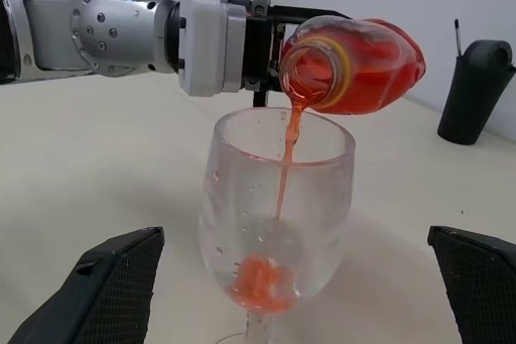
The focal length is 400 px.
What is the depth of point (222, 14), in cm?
20.5
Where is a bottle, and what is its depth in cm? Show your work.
Location: (347, 67)
Opposite edges: (349, 113), (355, 21)
Size in pixels = sqrt((355 - 349)^2 + (113 - 21)^2) = 92 px
True size: about 4.6 cm
Depth = focal length * true size / size in pixels = 400 * 4.6 / 92 = 20.0 cm
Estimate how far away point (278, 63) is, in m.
0.254
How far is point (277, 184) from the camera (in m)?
0.160
